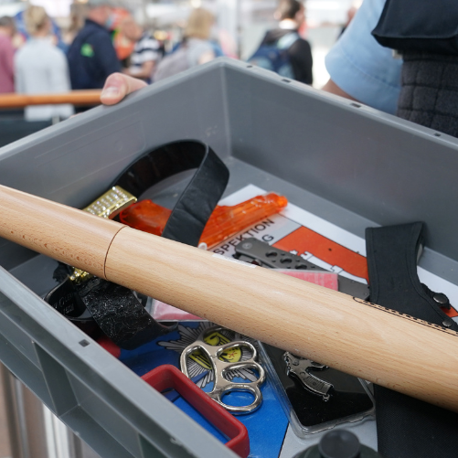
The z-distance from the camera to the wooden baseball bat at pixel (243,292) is 0.61 m.
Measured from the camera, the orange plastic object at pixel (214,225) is 0.86 m away.
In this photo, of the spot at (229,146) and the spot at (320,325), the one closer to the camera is the spot at (320,325).
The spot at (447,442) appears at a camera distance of 0.61 m.
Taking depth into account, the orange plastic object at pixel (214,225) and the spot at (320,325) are 0.30 m apart.
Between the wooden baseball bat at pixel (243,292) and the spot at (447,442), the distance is 0.17 m.
